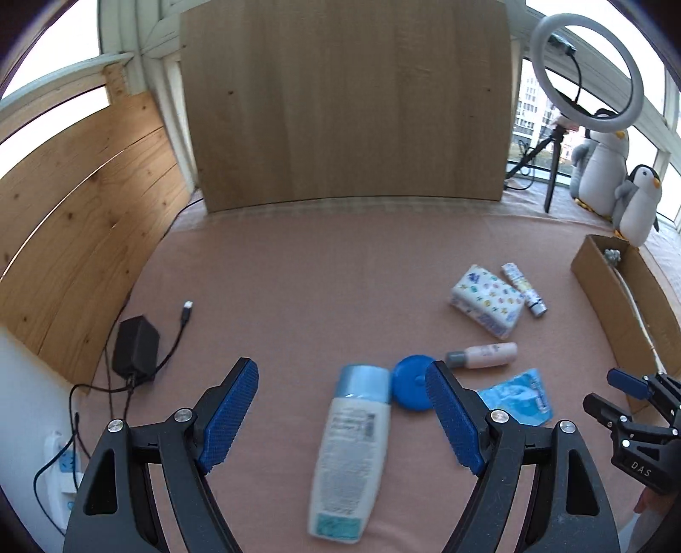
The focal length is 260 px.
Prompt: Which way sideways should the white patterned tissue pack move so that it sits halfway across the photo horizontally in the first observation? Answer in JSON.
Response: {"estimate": "left"}

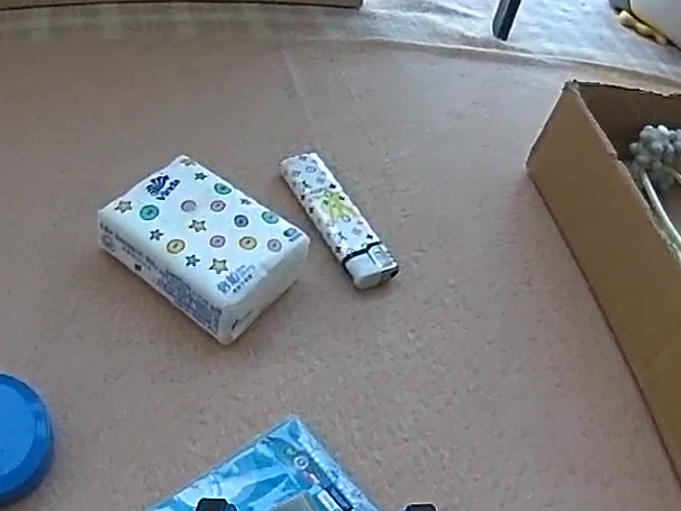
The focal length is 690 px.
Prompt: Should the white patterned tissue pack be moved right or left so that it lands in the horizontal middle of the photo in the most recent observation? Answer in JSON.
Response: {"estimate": "right"}

